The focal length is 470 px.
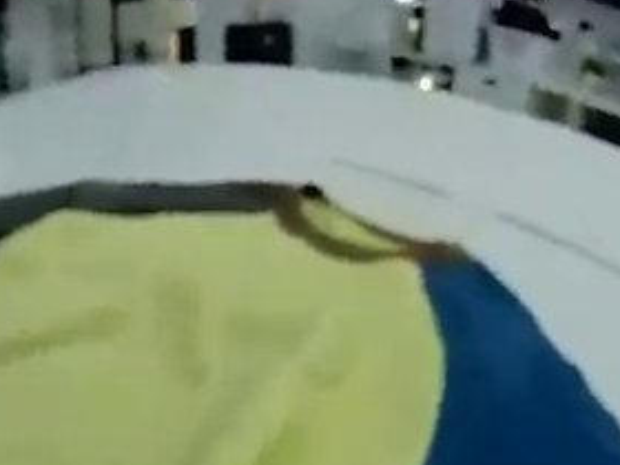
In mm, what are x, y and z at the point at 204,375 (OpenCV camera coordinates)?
(-44, 57, 181)

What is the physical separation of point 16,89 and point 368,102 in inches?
217.50

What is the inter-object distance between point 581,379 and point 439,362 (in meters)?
0.074

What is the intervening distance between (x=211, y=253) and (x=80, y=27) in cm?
615.1

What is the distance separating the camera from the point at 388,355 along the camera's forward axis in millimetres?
190

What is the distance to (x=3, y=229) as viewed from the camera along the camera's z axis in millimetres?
324

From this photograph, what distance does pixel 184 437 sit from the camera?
0.499 feet

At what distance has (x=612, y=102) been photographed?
1914 millimetres

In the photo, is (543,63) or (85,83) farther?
(543,63)

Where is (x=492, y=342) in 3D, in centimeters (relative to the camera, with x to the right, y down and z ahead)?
(8.7, 4.9, 20.5)

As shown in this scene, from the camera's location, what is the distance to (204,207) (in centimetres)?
33.4

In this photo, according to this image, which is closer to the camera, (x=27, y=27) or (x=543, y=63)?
(x=543, y=63)

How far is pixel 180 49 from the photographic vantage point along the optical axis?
332.7 centimetres

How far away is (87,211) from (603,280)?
38.7cm

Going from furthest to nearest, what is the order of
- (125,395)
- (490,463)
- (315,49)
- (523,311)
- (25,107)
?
(315,49) > (25,107) > (523,311) > (125,395) > (490,463)

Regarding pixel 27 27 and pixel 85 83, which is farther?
pixel 27 27

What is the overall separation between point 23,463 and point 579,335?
0.906 ft

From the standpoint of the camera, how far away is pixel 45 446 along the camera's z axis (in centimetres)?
14.4

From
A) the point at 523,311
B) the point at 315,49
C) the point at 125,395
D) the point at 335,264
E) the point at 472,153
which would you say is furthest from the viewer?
the point at 315,49

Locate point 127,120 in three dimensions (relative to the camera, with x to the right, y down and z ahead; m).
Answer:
(-0.281, -0.190, 0.683)

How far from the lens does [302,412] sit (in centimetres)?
16.3

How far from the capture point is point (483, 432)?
153 mm

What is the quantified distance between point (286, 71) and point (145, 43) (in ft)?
16.707
